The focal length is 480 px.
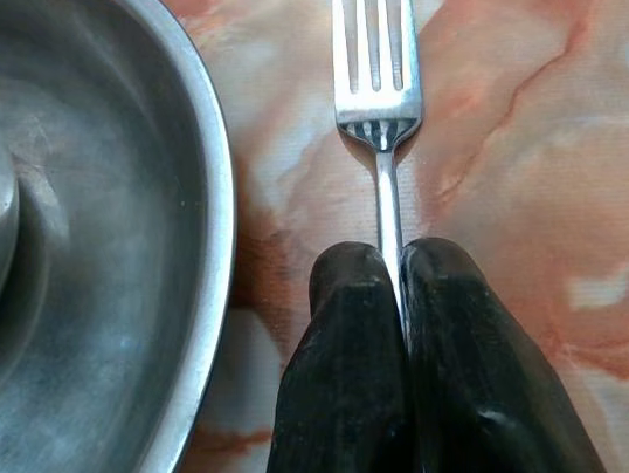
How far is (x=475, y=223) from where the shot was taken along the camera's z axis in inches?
4.33

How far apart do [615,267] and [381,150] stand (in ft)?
0.196

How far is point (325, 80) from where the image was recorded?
126mm

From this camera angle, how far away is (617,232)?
0.105m

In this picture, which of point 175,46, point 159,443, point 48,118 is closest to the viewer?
point 159,443

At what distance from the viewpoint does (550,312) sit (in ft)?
0.328

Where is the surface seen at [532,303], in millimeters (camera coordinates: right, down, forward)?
(48, 15, 101)

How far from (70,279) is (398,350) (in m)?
0.081

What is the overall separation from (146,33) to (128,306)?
58 mm

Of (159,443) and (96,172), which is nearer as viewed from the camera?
(159,443)

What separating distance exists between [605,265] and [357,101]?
0.069 meters

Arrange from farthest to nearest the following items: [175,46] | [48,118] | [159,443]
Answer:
[48,118] > [175,46] > [159,443]

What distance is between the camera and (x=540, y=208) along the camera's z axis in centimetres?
10.8

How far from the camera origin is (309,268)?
10.6 centimetres

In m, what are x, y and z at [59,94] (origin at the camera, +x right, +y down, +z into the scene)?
(-0.065, -0.036, 0.120)

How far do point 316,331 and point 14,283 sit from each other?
0.268ft

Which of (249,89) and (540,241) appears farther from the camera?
(249,89)

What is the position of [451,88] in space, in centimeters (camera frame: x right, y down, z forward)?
(3.6, -3.9, 12.3)

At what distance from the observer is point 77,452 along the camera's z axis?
9.1cm

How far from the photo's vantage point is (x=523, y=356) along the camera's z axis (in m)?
0.060

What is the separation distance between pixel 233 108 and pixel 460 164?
0.200ft

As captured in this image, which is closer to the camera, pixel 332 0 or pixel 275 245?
pixel 275 245

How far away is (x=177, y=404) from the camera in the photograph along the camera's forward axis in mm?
67
